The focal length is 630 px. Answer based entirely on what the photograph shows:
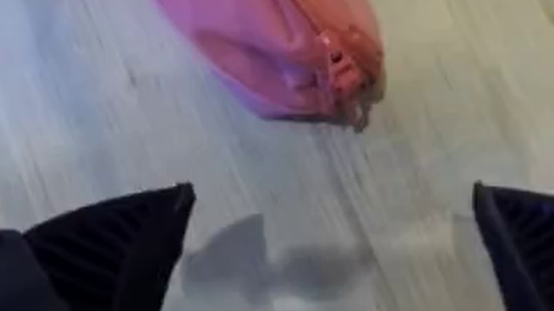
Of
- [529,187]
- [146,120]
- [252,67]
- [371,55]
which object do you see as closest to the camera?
[371,55]

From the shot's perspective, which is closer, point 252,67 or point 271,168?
point 252,67

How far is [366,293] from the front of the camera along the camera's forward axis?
31.3 cm

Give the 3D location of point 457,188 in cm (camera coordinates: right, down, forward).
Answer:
(9.2, 1.7, 31.2)

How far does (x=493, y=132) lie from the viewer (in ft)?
1.02

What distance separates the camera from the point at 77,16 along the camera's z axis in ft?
1.10

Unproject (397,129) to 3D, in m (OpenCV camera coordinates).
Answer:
(0.062, -0.014, 0.317)

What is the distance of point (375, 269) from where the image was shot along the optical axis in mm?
313

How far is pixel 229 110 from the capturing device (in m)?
0.33

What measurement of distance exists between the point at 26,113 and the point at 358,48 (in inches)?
7.23

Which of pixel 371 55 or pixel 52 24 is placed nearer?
pixel 371 55

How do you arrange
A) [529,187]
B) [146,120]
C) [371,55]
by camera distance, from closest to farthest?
[371,55] < [529,187] < [146,120]

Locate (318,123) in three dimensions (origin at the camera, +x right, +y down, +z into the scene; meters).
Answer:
(0.022, -0.016, 0.321)

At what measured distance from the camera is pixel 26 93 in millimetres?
336

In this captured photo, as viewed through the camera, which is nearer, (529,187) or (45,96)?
(529,187)

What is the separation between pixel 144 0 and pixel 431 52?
152mm

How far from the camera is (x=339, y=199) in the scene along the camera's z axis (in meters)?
0.32

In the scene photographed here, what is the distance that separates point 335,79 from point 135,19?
0.13 meters

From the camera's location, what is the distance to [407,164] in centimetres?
31.5

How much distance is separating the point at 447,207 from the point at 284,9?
13.5cm

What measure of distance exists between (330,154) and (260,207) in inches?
1.76

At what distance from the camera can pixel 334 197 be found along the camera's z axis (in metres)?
0.32
